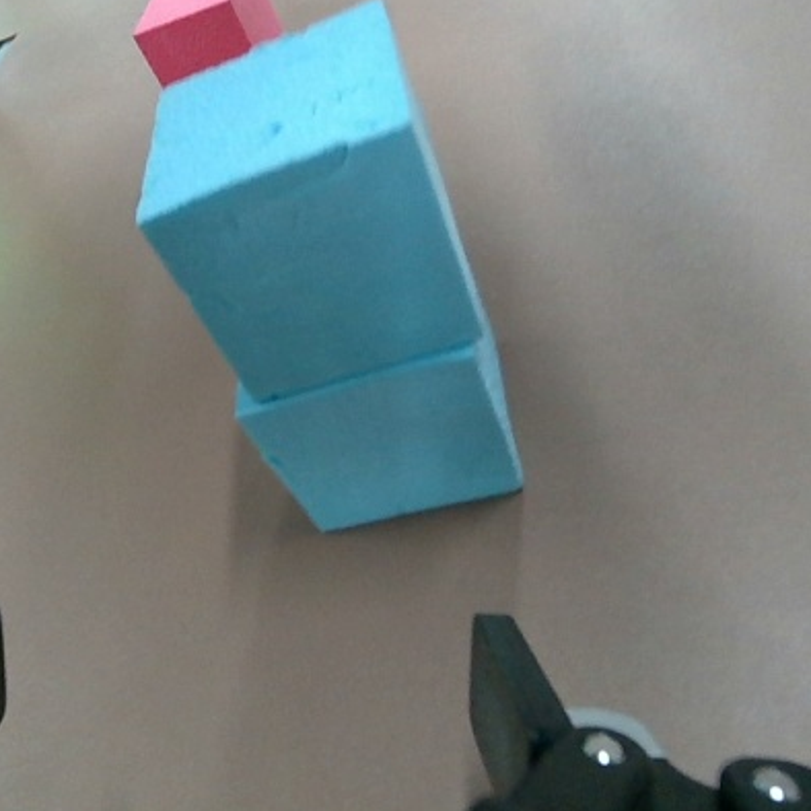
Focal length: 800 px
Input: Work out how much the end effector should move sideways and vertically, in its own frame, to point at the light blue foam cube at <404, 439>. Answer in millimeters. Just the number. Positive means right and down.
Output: [40, -27]
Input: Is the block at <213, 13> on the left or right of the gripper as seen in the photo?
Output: left
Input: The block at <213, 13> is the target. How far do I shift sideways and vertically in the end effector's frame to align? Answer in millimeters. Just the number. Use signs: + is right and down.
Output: [-31, -201]
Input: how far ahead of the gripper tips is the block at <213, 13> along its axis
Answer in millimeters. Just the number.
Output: 280
